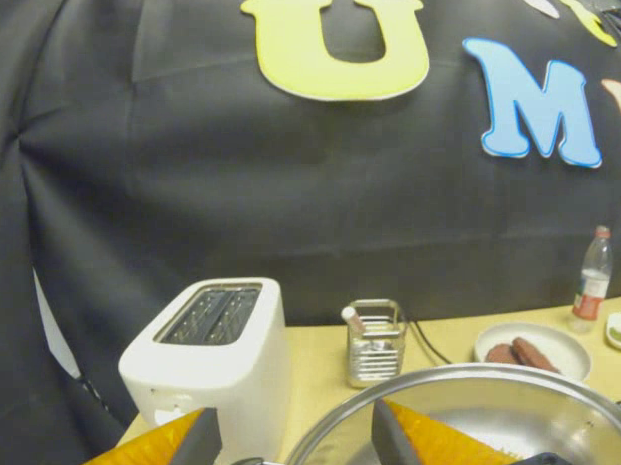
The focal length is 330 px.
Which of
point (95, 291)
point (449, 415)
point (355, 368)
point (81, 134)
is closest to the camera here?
point (449, 415)

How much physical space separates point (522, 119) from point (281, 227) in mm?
554

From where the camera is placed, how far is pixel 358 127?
508 mm

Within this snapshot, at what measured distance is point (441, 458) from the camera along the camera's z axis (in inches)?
3.02

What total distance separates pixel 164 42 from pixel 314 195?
0.448 metres

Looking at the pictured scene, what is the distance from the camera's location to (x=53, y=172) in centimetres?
47.4

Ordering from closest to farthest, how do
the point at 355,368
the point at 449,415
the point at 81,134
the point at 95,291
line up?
the point at 449,415 → the point at 355,368 → the point at 81,134 → the point at 95,291

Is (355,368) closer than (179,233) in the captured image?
Yes

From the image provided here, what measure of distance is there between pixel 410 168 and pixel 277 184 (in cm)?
22.8

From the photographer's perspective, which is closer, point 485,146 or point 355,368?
point 355,368

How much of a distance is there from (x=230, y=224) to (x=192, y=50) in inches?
15.03

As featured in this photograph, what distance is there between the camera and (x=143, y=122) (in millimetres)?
481

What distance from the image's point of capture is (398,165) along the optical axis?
526 millimetres

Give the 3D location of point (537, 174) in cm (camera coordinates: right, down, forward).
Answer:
(46.1, -15.2, 52.3)

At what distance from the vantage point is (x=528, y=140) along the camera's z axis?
520mm

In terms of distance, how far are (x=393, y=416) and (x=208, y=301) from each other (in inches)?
11.36

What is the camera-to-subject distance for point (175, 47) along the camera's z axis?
462 mm

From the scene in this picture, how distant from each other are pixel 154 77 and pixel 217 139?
7.70 inches

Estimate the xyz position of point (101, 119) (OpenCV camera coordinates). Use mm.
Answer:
(-376, -257, 469)

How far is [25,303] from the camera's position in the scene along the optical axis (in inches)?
16.32

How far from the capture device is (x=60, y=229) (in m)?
0.490

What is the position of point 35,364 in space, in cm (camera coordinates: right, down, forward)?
(-53.0, 26.9, 39.2)
